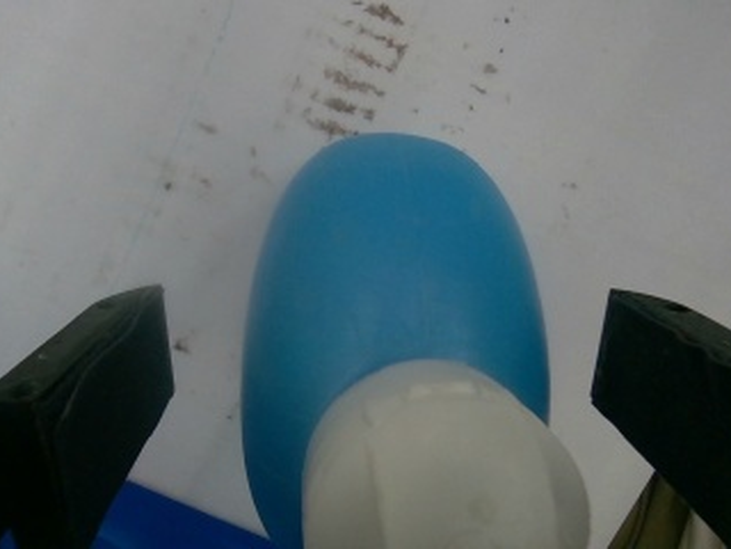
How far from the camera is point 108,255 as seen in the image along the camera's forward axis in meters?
0.223

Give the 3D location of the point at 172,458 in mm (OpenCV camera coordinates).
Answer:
(-97, 92, 241)

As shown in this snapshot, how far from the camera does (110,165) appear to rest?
0.217m

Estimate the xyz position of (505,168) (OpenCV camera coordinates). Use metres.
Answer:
(0.067, -0.051, 0.242)

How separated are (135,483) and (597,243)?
10.22 inches

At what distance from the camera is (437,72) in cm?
23.1

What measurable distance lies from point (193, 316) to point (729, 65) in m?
0.285

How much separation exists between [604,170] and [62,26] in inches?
10.15

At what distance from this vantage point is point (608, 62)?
24.1cm

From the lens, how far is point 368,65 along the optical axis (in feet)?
0.742

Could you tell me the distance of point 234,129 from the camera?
0.222m

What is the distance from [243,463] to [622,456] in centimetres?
20.2

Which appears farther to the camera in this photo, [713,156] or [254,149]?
[713,156]

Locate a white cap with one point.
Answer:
[442,465]

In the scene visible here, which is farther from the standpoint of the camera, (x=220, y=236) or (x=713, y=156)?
(x=713, y=156)

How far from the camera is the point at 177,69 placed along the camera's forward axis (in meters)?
0.215

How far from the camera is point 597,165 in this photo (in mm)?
248
